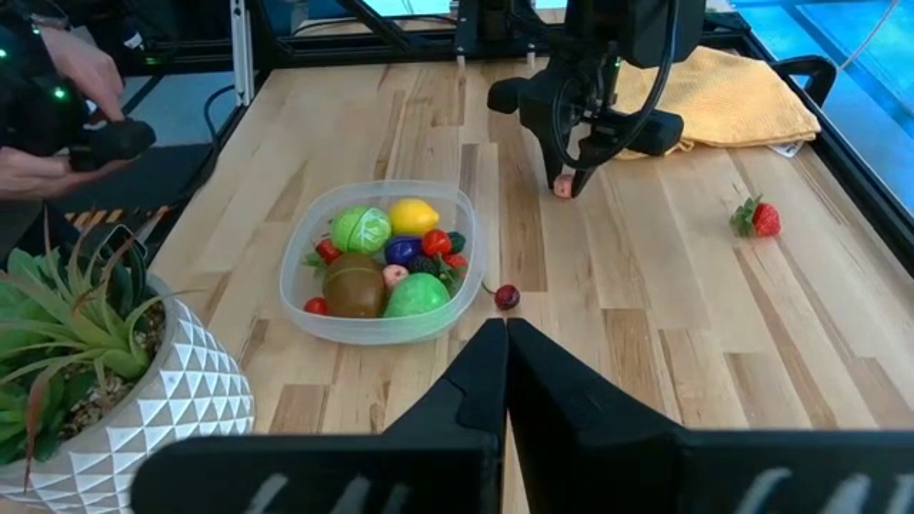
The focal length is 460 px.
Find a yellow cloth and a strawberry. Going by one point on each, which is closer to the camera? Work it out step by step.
Yellow cloth: at (740, 109), depth ≈ 53.7 cm
Strawberry: at (753, 220), depth ≈ 43.3 cm
Comparison: 43.3 < 53.7
Answer: strawberry
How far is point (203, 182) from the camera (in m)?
0.545
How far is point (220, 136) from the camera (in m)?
0.605
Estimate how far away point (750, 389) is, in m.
0.344
